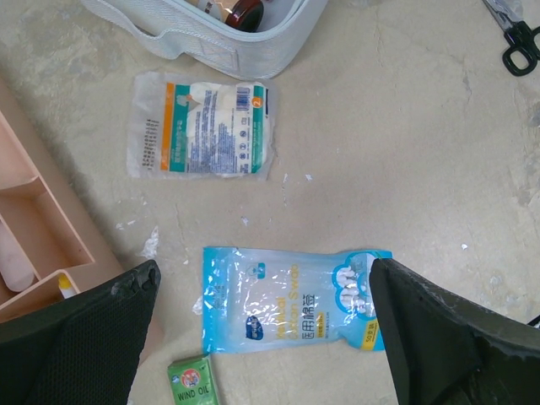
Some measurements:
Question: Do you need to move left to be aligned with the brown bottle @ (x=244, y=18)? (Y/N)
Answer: Y.

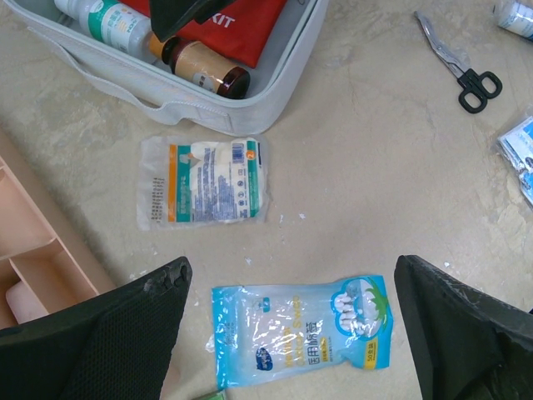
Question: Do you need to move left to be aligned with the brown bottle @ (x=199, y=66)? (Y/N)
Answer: Y.

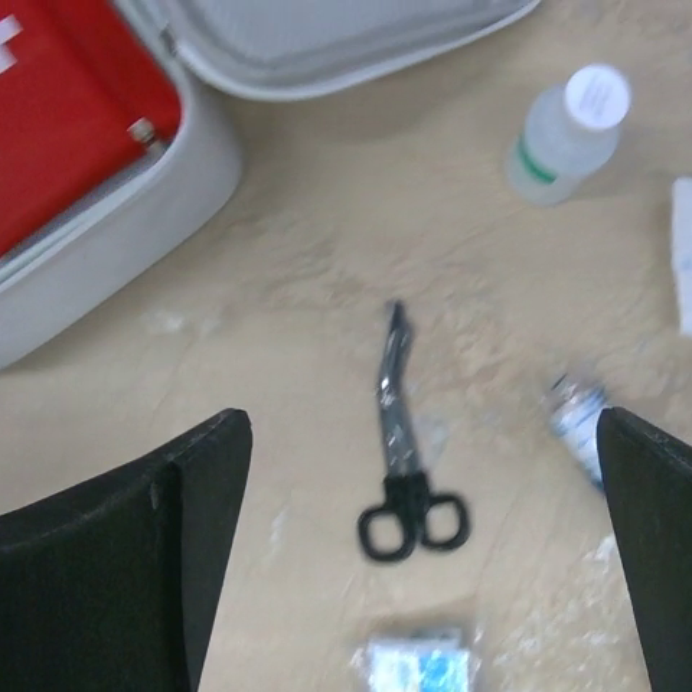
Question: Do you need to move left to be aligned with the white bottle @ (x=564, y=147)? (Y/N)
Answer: N.

